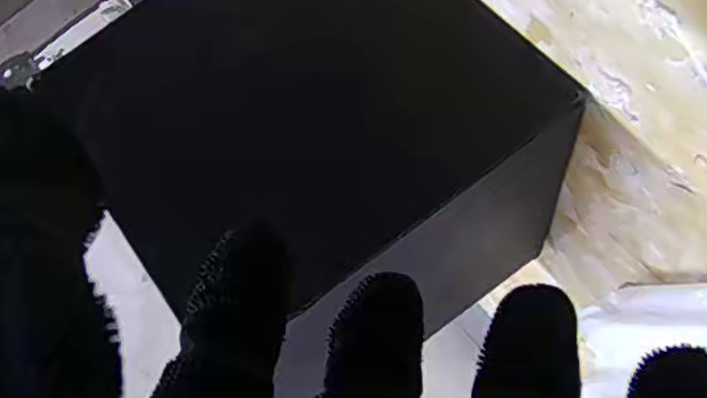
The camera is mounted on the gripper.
Query: Which one is less deep in the scene, the point at x=98, y=108 or the point at x=77, y=0? Return JSON.
Result: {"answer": "point at x=98, y=108"}
Query: What's the depth of the point at x=486, y=25 in this frame, in inches? Return JSON.
Result: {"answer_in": 10.0}
Query: 6 inches: is the point at x=129, y=96 farther than that from the camera? Return JSON.
Result: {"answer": true}
Query: How far does the point at x=77, y=0 sit from the point at x=129, y=96, in inches? Return JSON.
Result: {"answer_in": 26.3}
Query: what is distance between the point at x=215, y=128 and the point at x=458, y=131
Report lengths in inches. Return JSON.
Result: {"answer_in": 3.3}
Query: Guess how far the point at x=358, y=171 is from the lens. Report lengths in inches. Return JSON.
Result: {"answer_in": 9.3}
